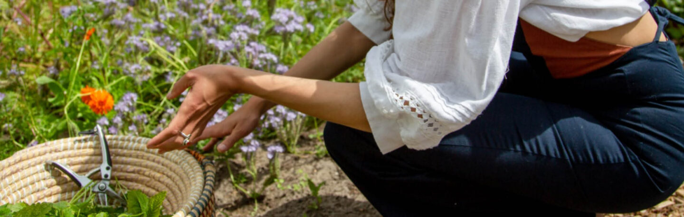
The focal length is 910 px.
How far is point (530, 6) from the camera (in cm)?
132.6
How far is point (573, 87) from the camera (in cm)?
143.0
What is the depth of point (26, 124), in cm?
193.7
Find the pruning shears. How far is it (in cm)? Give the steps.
Location: (102, 170)
Edge pixels: (80, 132), (107, 204)
Size in the image = √((107 - 80)² + (204 - 132)²) = 77 px
Physical size ≈ 14.0 cm
Depth = focal length · physical size / size in the image = 910 · 14.0 / 77 = 165.5 cm
